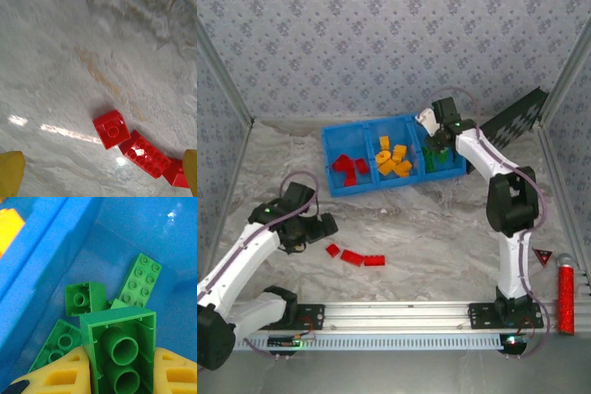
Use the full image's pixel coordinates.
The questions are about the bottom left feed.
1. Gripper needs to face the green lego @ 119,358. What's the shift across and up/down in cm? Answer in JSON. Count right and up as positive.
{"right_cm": -0.1, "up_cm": 0.7}
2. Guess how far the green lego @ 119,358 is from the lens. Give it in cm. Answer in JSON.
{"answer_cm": 8.5}
